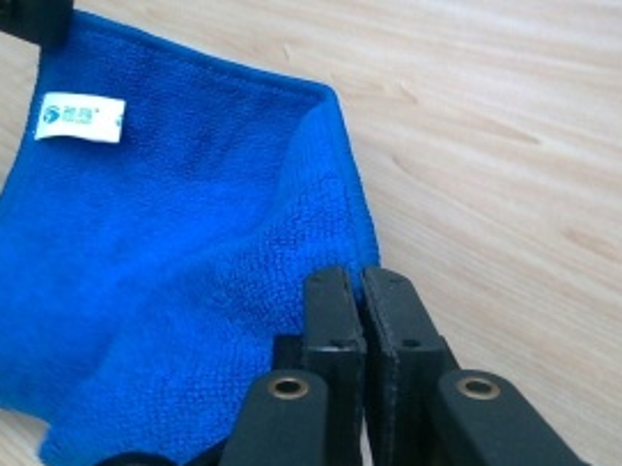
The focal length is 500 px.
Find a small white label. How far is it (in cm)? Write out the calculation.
Location: (79, 115)
Opposite edges: (40, 115), (123, 118)
Span in pixels = √((123 − 40)² + (118 − 115)²) = 83 px
Physical span ≈ 3.5 cm
Distance = focal length × physical span ÷ span in pixels = 500 × 3.5 ÷ 83 = 21.1 cm
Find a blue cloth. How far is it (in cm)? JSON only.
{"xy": [157, 235], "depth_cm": 21.9}
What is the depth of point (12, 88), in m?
0.348
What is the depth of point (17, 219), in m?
0.212
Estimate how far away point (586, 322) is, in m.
0.191
